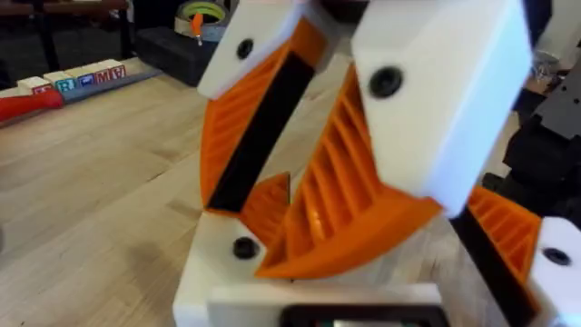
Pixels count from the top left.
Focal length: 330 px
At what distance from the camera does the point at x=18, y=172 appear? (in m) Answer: 0.380 meters
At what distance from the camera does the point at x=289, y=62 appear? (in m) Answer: 0.164 meters
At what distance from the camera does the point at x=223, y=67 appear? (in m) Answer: 0.175 meters
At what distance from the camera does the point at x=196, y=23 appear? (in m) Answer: 0.625 meters
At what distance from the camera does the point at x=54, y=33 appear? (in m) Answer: 2.971 meters
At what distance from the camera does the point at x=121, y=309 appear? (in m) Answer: 0.277 meters
